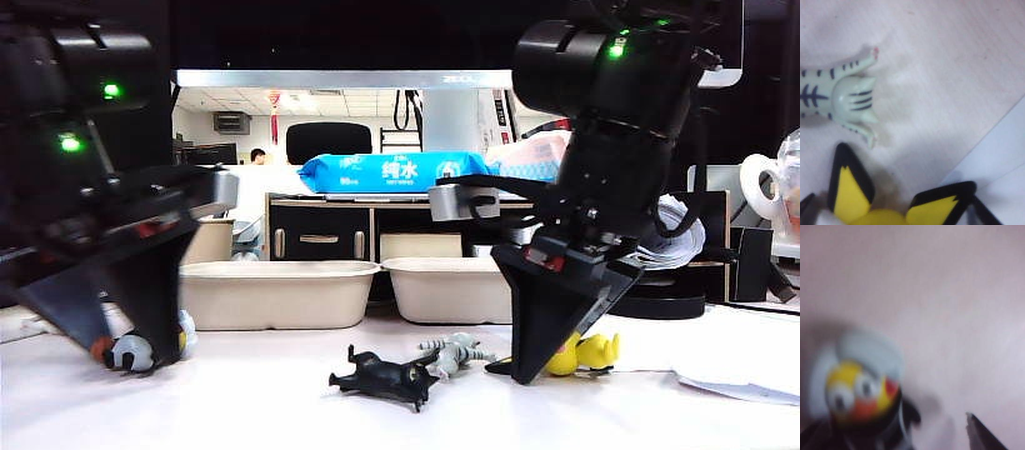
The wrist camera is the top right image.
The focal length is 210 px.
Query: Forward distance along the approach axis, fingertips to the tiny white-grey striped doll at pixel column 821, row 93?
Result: 13mm
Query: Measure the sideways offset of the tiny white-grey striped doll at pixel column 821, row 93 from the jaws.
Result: left by 28mm
